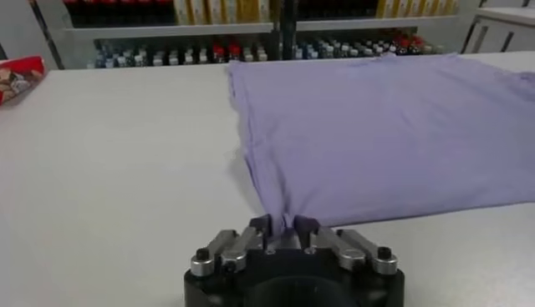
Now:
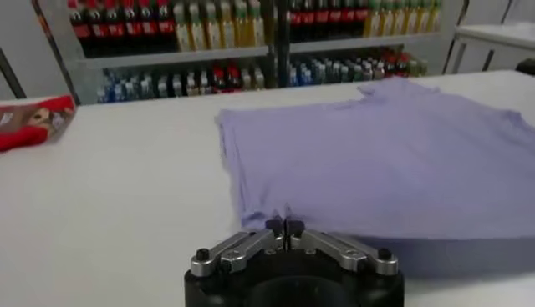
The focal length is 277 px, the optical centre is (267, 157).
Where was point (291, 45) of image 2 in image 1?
[298, 23]
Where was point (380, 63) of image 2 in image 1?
[392, 47]
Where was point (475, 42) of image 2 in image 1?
[497, 25]
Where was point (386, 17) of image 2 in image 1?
out of view
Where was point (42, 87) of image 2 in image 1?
hidden
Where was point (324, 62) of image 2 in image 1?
[332, 43]
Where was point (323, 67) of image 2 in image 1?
[331, 48]
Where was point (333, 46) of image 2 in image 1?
[344, 25]
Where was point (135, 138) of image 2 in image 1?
[112, 107]
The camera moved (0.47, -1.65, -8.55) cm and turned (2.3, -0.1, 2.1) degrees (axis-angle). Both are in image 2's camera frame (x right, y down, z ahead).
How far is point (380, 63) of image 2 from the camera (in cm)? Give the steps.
In image 1: (392, 47)
Lens distortion: small
Corrected for the turn = (392, 47) rotated by (-2.3, 0.1, -2.1) degrees = (387, 55)
Shift in y = 55 − 63 = -8 px, too small to triangulate
Depth by eye ≈ 157.8 cm
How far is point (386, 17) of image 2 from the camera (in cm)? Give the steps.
In image 1: out of view, so can't triangulate
Depth by eye ≈ 143.7 cm
